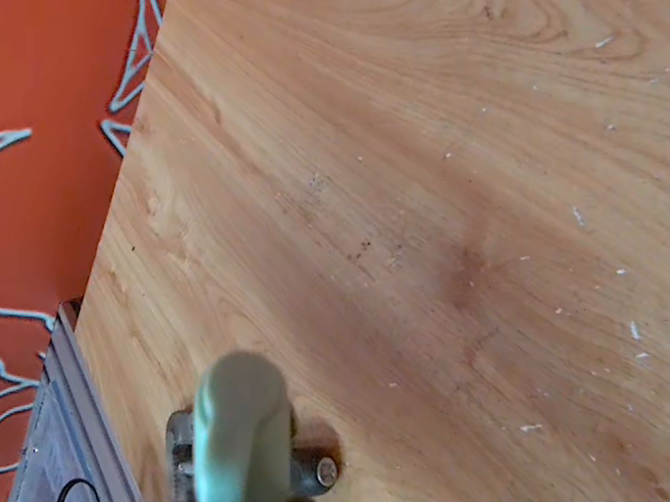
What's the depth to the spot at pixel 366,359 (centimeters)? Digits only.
32.8
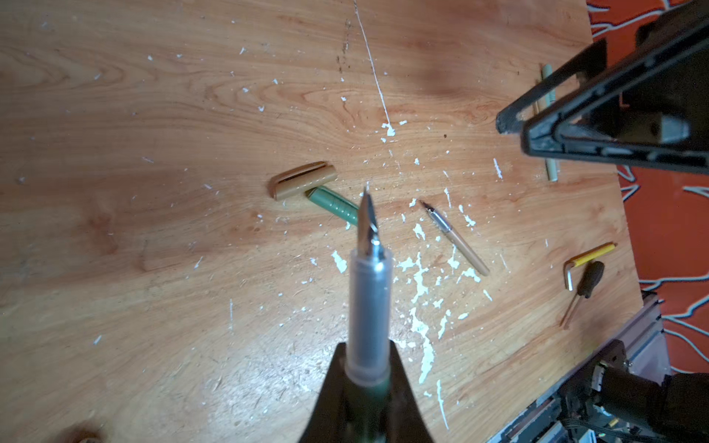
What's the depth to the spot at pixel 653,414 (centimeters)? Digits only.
32.0
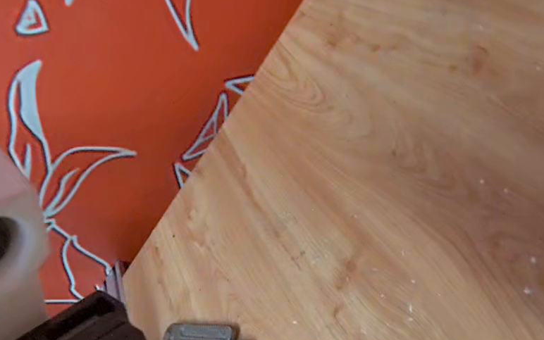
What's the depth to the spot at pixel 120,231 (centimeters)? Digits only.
71.7
